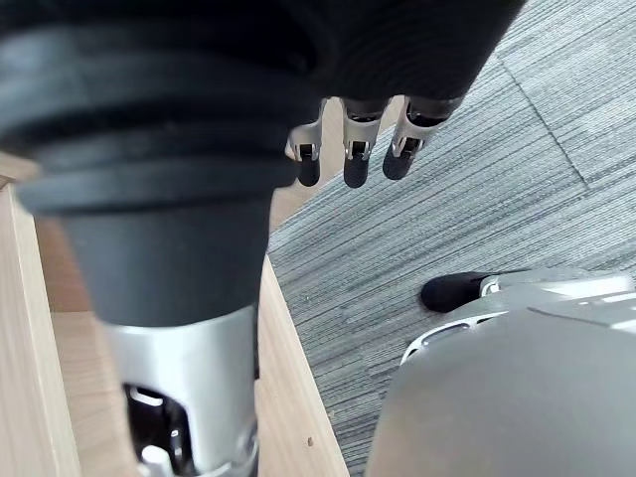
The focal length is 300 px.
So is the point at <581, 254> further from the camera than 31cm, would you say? yes
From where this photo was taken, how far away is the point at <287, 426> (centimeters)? 57.3cm
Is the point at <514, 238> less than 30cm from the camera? no
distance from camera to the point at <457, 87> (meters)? 0.081m
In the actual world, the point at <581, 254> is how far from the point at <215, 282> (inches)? 24.6in
